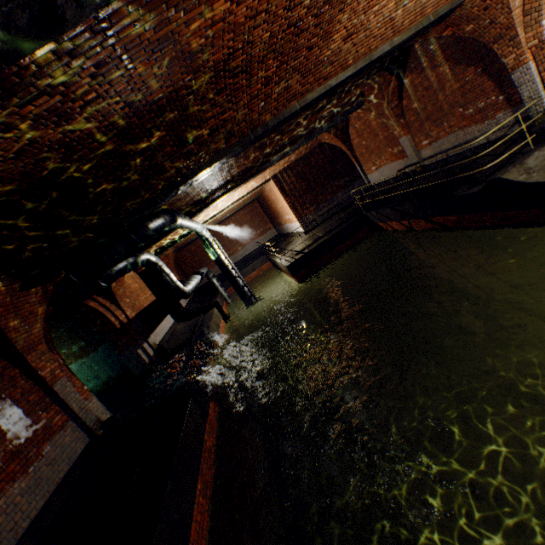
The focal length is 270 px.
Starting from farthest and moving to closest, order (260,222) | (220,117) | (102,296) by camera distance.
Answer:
1. (260,222)
2. (102,296)
3. (220,117)

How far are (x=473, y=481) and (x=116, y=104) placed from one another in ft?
34.1

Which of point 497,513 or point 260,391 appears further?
point 260,391

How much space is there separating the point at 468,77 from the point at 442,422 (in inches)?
415

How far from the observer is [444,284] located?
1209 centimetres

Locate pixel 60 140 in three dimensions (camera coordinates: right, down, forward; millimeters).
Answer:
(-2453, -1535, 3158)

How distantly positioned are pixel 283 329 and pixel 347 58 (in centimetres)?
1761

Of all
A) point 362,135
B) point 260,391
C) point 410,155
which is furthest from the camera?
point 362,135

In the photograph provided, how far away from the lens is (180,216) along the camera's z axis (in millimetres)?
8945

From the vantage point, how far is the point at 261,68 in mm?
4484

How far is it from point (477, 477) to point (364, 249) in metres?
10.3

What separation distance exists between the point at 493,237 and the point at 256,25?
28.4ft

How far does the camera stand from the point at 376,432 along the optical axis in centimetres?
929

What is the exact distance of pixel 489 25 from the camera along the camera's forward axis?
682 centimetres

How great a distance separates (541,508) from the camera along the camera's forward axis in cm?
566

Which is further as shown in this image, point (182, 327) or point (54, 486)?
point (182, 327)

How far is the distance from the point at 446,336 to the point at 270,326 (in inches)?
370

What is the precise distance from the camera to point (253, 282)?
79.9ft

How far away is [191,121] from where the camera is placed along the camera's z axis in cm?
459

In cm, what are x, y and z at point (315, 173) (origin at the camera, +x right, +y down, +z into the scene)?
(256, -590, 1622)

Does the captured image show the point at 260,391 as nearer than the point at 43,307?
No

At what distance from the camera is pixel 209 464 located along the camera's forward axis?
19.6 ft

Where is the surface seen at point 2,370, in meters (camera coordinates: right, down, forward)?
(-5.61, 2.02, 5.66)
